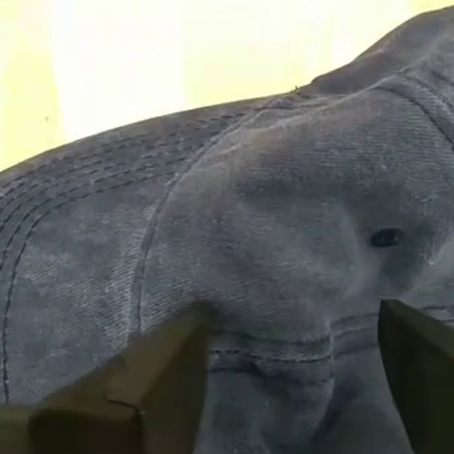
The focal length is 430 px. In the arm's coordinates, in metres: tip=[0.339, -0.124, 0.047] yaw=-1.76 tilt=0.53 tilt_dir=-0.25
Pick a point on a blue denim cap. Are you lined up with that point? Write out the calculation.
Blue denim cap: at (261, 268)
Spot straight below the gripper: (289, 319)
Offset right in the image ≈ -0.008 m
Offset up in the image ≈ 0.013 m
Image right, in the arm's axes = (cos(yaw), sin(yaw)) = (cos(-1.76), sin(-1.76)) = (-0.188, -0.982)
Image up, in the arm's axes = (-sin(yaw), cos(yaw)) = (0.982, -0.188)
Move = offset right · image right + offset up · image up = -0.008 · (-0.188, -0.982) + 0.013 · (0.982, -0.188) = (0.014, 0.005) m
New position = tip + move = (0.339, -0.124) + (0.014, 0.005) = (0.353, -0.119) m
Length of the move = √(0.014² + 0.005²) = 0.015 m
Lined up (within 0.02 m)? 0.015 < 0.02, so yes
